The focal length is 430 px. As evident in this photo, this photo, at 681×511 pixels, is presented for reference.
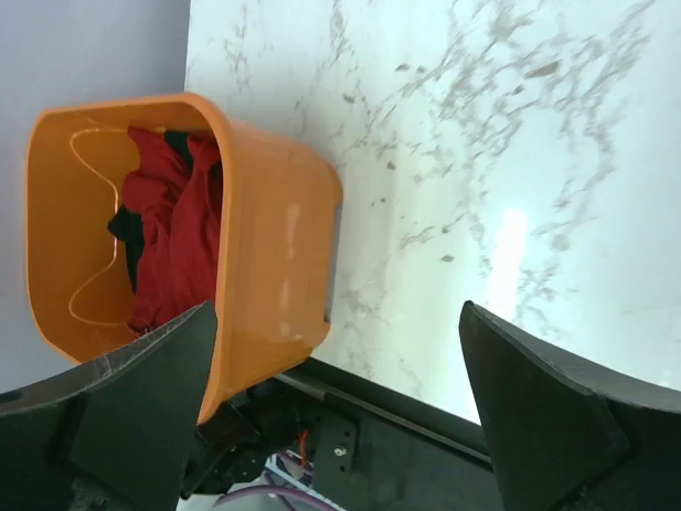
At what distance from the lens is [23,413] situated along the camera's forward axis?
62mm

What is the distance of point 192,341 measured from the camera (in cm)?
12.6

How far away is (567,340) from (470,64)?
0.791ft

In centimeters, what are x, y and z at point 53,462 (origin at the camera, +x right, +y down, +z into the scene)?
(-4.4, 3.2, 6.6)

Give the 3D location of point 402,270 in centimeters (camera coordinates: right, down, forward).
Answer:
(5.9, 1.5, 41.4)

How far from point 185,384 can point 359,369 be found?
0.344 m

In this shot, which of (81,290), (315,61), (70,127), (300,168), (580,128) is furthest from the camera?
(81,290)

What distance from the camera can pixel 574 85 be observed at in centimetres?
32.1

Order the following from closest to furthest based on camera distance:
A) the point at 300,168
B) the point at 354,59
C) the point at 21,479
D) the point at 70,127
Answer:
1. the point at 21,479
2. the point at 300,168
3. the point at 354,59
4. the point at 70,127

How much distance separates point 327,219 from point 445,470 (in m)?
0.260

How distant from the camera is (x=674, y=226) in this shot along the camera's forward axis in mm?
290

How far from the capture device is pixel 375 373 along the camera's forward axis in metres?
0.437

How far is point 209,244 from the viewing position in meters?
0.429

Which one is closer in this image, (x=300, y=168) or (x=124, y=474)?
(x=124, y=474)

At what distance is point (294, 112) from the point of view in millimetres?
485

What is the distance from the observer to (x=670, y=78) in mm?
288

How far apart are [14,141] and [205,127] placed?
25.5 centimetres

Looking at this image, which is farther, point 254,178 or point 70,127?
point 70,127

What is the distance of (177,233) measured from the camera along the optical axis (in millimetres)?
446

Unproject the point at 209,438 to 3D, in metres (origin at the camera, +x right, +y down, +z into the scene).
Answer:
(-0.116, 0.161, 0.378)

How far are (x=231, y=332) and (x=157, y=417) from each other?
227 millimetres

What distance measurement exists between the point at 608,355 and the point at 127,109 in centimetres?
45.2
